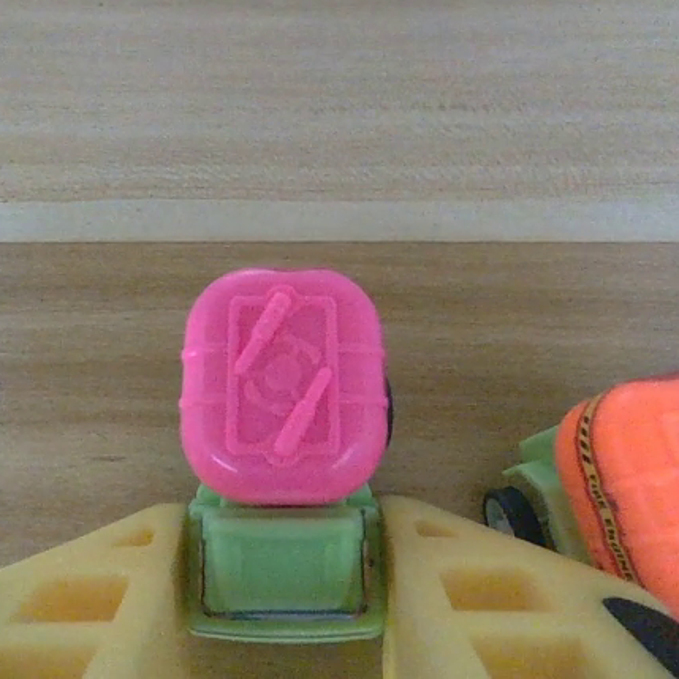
1. Suppose the image is cut in two down the middle and only the right piece is saved. Is the part of the wooden board at (x=7, y=317) in the saved piece?
[A] yes
[B] no
B
2. Suppose the image is rotated so its left edge becomes the top edge. Would the magenta-topped toy at (x=285, y=385) be above or below the orange-topped toy at (x=678, y=497)?
[A] above
[B] below
A
3. Ignoring the half of the frame that the orange-topped toy at (x=678, y=497) is in, which half remains to look at, left or right?
[A] left
[B] right
A
4. When a scanner sweeps this picture from top to bottom, does it reach the orange-topped toy at (x=678, y=497) later than the magenta-topped toy at (x=285, y=385)?
[A] yes
[B] no
A
